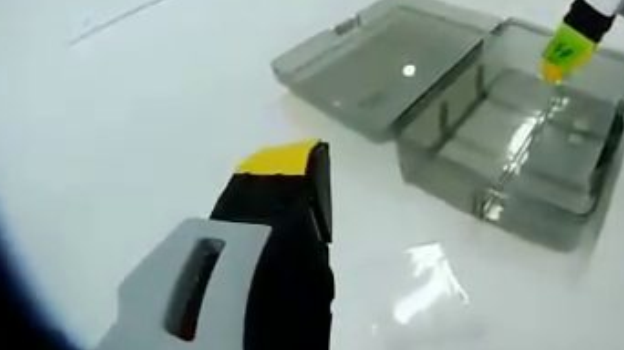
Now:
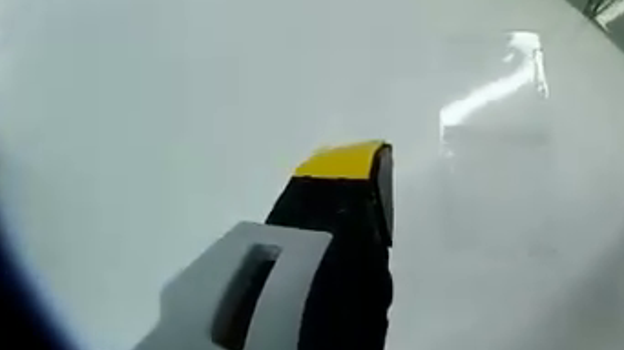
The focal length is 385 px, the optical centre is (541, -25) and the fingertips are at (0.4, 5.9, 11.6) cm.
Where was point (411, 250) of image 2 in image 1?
out of view
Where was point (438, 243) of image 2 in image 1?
out of view
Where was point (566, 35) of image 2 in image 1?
[464, 238]
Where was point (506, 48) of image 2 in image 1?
[412, 264]
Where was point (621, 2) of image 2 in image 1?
[502, 199]
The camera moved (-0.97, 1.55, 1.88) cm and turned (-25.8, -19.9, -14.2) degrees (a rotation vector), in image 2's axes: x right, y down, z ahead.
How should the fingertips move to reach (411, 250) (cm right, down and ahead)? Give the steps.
Match in image 1: out of view, so can't triangulate
Depth ≈ 12.5 cm
Right of the camera ≈ -5.5 cm
Down from the camera ≈ 11.6 cm
From the fingertips = (right, down, depth) - fingertips = (-5.5, 11.6, 12.5) - (0.4, 5.9, 11.6) = (-5.9, 5.7, 0.9) cm
Would closing now pinch that exact spot? no
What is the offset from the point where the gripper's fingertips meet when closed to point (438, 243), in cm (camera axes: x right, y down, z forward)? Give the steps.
Match in image 1: out of view, so can't triangulate
Depth ≈ 13.0 cm
Right of the camera ≈ -4.3 cm
Down from the camera ≈ 11.4 cm
From the fingertips = (right, down, depth) - fingertips = (-4.3, 11.4, 13.0) - (0.4, 5.9, 11.6) = (-4.7, 5.5, 1.4) cm
Would closing now pinch that exact spot? no
